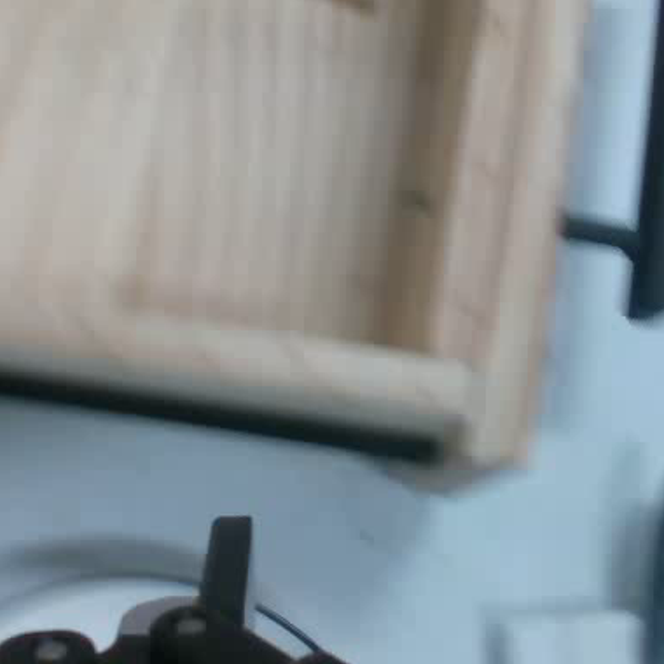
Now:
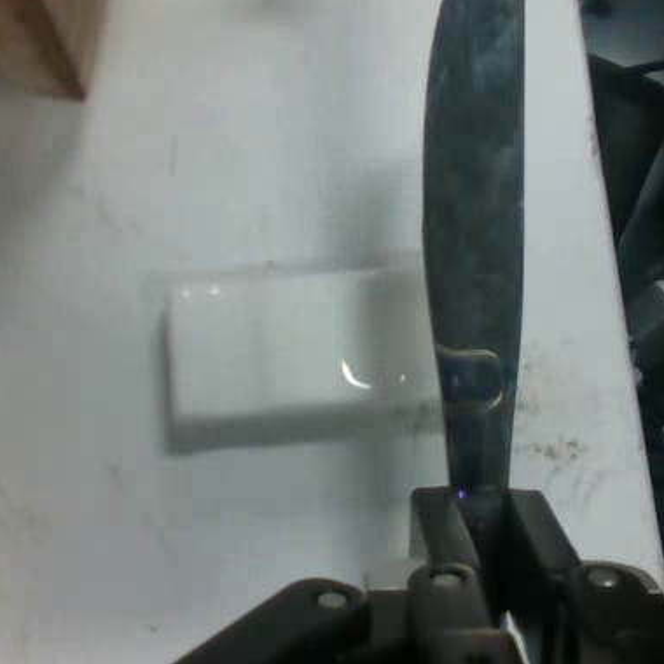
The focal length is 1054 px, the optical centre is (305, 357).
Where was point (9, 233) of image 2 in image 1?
[390, 577]
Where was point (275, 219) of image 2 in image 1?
[565, 568]
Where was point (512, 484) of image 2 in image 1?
out of view
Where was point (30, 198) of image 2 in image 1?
[403, 552]
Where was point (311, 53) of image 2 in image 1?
[583, 451]
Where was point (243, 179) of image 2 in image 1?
[543, 539]
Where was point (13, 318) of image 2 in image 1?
[396, 638]
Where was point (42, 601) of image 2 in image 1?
out of view
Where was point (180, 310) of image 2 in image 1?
[520, 641]
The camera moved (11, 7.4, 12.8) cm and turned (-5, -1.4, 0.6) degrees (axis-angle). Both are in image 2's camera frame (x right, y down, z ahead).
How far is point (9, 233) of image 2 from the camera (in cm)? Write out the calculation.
In image 1: (390, 577)
Lens distortion: small
Corrected for the turn = (390, 577) rotated by (5, 1.4, -0.6) degrees = (416, 482)
Parallax in x = 416 - 9 = 407 px
Pixels from centre = 416 - 305 = 111 px
Depth = (focal length · move right - pixels from centre · move ahead) / parallax = (1054 · 11 - 111 · 12.8) / 407 = (11594 - 1420.8) / 407 = 10173.2 / 407 = 25.0 cm
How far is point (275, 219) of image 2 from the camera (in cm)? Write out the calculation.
In image 1: (565, 568)
Lens distortion: small
Corrected for the turn = (565, 568) rotated by (5, 1.4, -0.6) degrees = (591, 472)
Parallax in x = 591 - 275 = 316 px
Pixels from centre = 591 - 305 = 286 px
Depth = (focal length · move right - pixels from centre · move ahead) / parallax = (1054 · 11 - 286 · 12.8) / 316 = (11594 - 3660.8) / 316 = 7933.2 / 316 = 25.1 cm
